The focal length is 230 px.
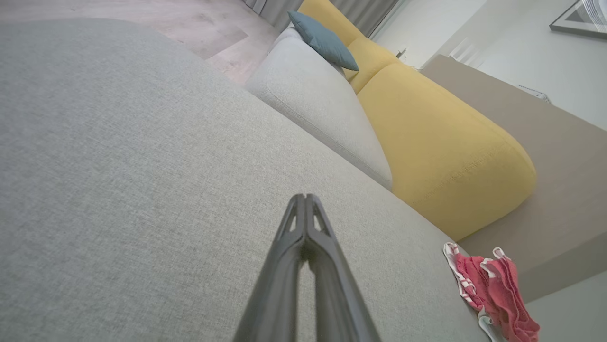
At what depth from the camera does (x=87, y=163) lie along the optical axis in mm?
163

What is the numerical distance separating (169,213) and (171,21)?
1564 millimetres

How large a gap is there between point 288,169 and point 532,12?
7.321 ft

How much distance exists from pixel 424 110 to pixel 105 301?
3.526 feet

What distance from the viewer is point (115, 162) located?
0.577ft

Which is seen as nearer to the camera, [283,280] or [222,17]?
[283,280]

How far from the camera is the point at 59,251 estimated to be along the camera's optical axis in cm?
12.7

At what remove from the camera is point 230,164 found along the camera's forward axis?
250 mm

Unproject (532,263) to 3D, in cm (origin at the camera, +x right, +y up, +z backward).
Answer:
(68.4, -24.5, -65.7)

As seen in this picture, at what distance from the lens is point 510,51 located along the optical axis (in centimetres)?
144.7

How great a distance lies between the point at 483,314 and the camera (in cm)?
39.5

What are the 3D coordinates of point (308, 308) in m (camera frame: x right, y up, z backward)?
(0.005, -0.110, -0.201)

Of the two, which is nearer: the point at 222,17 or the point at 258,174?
the point at 258,174

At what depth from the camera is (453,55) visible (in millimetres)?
1624

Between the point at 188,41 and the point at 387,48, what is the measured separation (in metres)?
2.07

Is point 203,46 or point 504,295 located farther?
point 203,46

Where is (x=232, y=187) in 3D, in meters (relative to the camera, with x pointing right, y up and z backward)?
(-0.071, -0.006, -0.231)

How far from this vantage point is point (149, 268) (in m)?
0.15

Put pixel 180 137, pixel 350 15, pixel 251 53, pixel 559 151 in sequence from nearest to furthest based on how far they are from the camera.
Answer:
1. pixel 180 137
2. pixel 559 151
3. pixel 251 53
4. pixel 350 15

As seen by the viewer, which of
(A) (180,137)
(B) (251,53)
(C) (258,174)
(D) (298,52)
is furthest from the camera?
(B) (251,53)

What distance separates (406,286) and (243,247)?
0.24 meters

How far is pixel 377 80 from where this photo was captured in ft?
4.81

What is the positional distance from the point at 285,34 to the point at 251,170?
1646 mm
